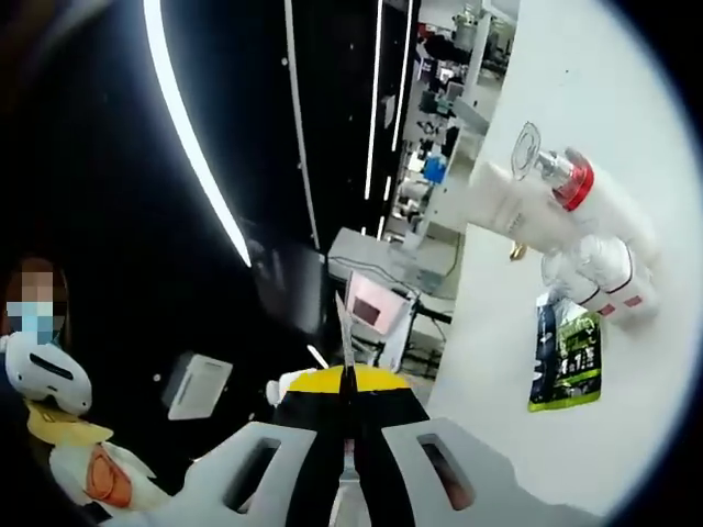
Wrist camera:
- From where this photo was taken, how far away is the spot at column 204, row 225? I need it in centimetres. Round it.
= 214
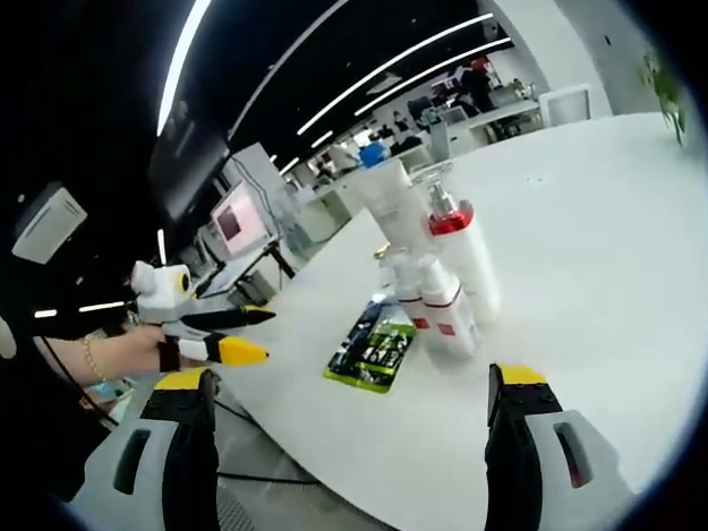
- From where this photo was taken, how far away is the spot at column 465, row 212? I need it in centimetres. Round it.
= 18
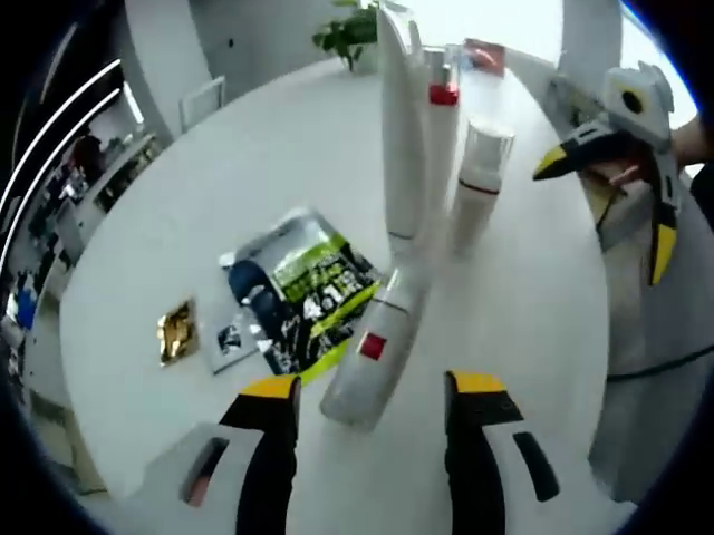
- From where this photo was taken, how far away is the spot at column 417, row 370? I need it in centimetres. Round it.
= 16
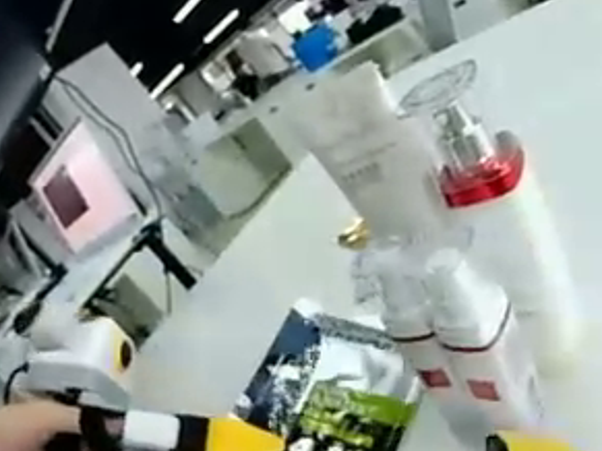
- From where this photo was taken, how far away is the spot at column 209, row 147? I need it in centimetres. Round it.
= 389
